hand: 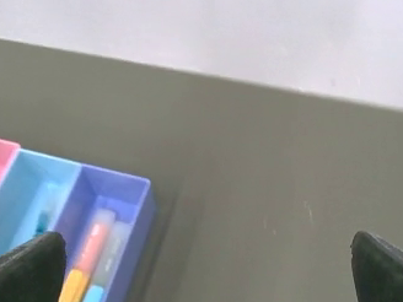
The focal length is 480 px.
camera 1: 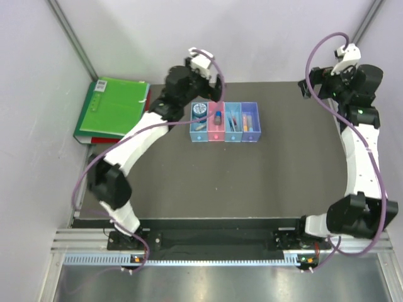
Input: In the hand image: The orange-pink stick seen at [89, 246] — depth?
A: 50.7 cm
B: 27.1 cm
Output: A
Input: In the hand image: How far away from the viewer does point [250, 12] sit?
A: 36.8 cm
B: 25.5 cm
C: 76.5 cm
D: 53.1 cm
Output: D
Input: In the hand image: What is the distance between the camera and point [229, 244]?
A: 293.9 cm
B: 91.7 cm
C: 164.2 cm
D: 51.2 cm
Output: D
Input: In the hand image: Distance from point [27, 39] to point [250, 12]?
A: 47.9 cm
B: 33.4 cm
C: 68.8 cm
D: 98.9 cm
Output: B
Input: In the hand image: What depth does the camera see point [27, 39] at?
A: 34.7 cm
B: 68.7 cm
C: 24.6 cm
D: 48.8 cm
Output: B
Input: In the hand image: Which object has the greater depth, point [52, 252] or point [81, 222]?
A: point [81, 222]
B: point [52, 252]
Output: A
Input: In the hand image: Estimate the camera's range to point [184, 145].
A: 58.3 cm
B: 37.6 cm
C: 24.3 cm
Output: A
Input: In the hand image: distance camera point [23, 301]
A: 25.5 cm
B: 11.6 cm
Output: B
